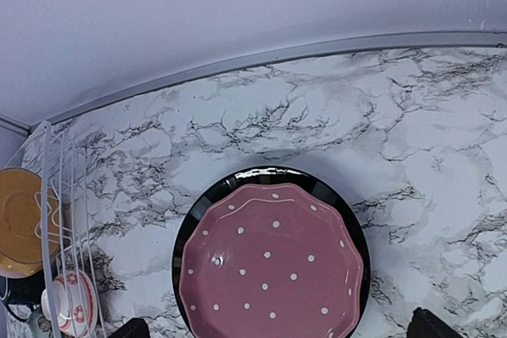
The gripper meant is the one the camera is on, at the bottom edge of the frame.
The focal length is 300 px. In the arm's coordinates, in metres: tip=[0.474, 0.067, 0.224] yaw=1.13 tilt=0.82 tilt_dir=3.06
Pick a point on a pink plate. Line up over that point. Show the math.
Pink plate: pixel (272, 266)
Going straight down, the gripper lands at: (346, 294)
Offset right in the image: about -0.074 m
Offset up in the image: about 0.028 m
Image right, in the arm's axes = (cos(yaw), sin(yaw)) = (cos(1.13), sin(1.13)) = (0.427, 0.904)
Image up, in the arm's axes = (-sin(yaw), cos(yaw)) = (-0.904, 0.427)
Move = offset right * image right + offset up * image up = -0.074 * (0.427, 0.904) + 0.028 * (-0.904, 0.427) = (-0.057, -0.055) m
Target = tip + move = (0.474, 0.067) + (-0.057, -0.055) = (0.417, 0.012) m
Length of the move = sqrt((-0.057)^2 + (-0.055)^2) = 0.079 m
Already lined up (within 0.02 m)? 0.079 >= 0.02, so no
